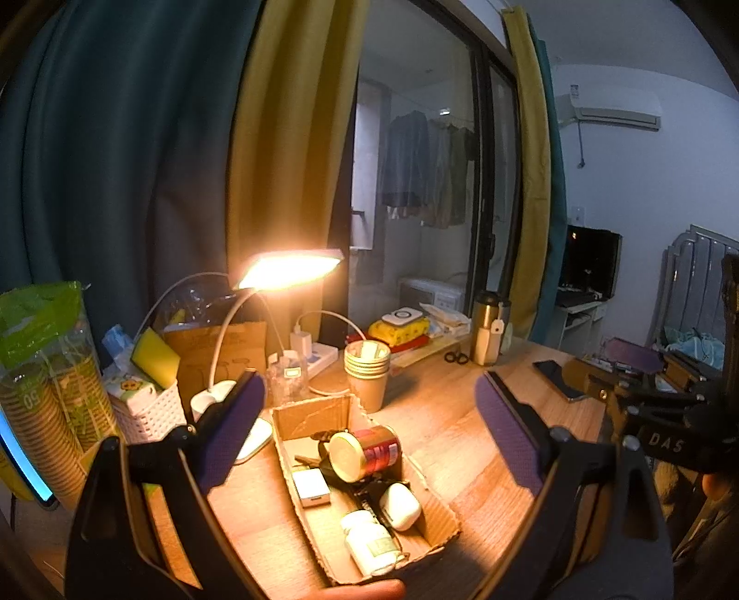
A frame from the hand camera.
**Question:** I want to know how far pixel [383, 141] is from the camera. (Unit: m) Roughly is fine. Just the number.
**Answer:** 0.87

**Question:** Between the white earbud case near [400, 506] and the small grey box near [312, 487], what's closest to the camera?
**Answer:** white earbud case

**Question:** Which one is closer up, the red can near [365, 453] or the shallow cardboard box near [300, 416]?
**Answer:** red can

**Question:** What is the distance between the camera and pixel [533, 88] (m)? Roughly is fine. Just the number.
**Answer:** 0.94

**Question:** Which of the two, pixel [450, 235] or pixel [334, 58], is further from the camera?
**Answer:** pixel [450, 235]

**Question:** Estimate depth: pixel [551, 300]. (Unit: m) Roughly is fine. Just the number.
**Answer:** 1.10

